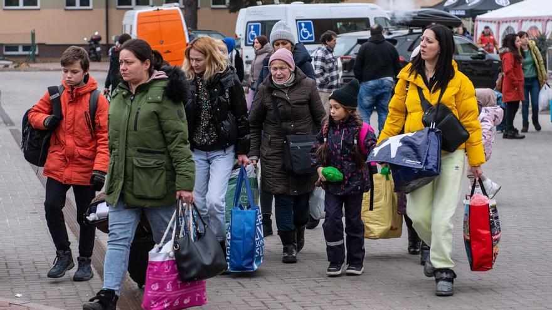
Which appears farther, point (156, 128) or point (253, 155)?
point (253, 155)

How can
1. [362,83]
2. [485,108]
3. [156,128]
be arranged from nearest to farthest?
1. [156,128]
2. [485,108]
3. [362,83]

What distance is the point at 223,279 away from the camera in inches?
518

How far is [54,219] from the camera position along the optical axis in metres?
12.8

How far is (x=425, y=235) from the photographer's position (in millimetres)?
12391

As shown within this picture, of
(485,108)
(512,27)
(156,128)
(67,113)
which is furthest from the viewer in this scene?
(512,27)

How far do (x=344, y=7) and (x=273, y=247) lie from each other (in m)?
37.9

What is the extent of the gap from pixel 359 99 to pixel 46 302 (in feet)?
53.0

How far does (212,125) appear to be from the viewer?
13.2 meters

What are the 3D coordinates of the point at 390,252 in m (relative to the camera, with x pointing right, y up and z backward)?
(0.95, -0.81, -14.98)

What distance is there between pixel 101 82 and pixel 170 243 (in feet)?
183

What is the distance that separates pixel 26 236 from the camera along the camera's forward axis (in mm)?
15898

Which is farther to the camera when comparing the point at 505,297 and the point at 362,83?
the point at 362,83

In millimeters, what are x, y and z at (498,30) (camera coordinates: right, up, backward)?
(7661, 4301, -62000)

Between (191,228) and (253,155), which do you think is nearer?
(191,228)

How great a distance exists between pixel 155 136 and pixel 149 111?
0.15 m

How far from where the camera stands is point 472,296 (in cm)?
1211

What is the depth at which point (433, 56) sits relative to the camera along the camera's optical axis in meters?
12.1

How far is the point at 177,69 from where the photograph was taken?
1098 cm

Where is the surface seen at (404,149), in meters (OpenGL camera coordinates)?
(0.84, 0.03, -11.79)

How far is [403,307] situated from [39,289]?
8.52 feet

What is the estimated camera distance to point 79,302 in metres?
11.8

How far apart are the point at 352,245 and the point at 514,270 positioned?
132 cm
